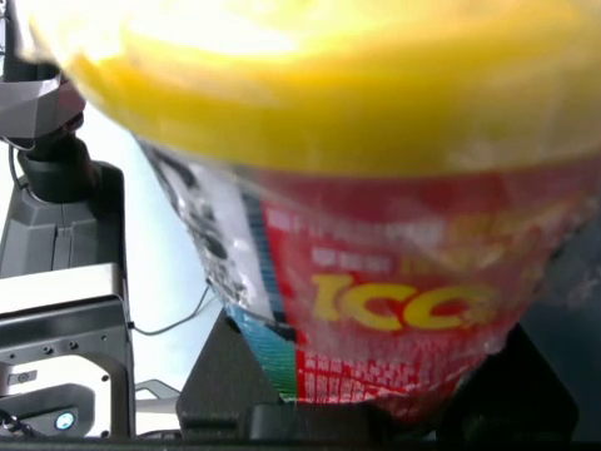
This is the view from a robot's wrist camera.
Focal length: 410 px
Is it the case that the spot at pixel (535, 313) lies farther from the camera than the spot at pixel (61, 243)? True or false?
false
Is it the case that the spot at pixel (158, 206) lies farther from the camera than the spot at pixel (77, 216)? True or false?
true
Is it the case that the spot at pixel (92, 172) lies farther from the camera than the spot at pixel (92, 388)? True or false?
true
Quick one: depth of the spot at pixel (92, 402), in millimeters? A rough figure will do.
approx. 448 mm
